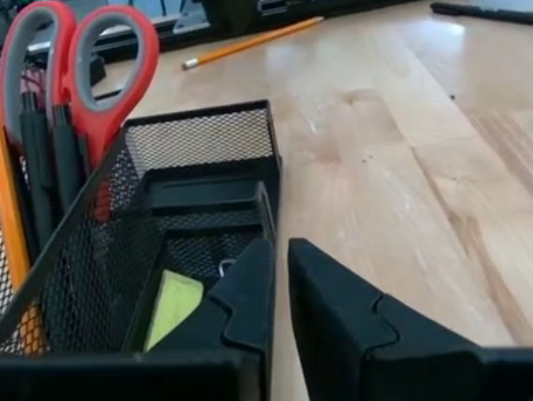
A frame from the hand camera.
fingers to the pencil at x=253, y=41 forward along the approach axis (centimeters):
45
